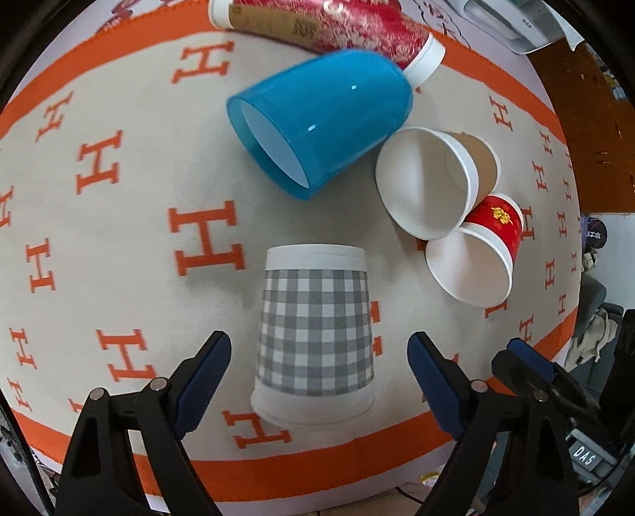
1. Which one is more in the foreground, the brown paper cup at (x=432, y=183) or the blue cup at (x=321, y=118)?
the blue cup
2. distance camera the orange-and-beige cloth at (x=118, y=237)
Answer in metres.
0.128 m
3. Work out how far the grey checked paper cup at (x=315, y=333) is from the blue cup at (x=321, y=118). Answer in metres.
0.098 m
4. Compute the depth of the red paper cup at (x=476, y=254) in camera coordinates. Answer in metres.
0.143 m
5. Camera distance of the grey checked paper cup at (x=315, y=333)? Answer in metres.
0.104 m
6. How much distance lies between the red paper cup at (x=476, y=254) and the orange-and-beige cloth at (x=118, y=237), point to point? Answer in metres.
0.249 m
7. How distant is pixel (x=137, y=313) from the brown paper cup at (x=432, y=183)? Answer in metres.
0.216 m
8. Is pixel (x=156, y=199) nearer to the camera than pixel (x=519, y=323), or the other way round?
pixel (x=156, y=199)
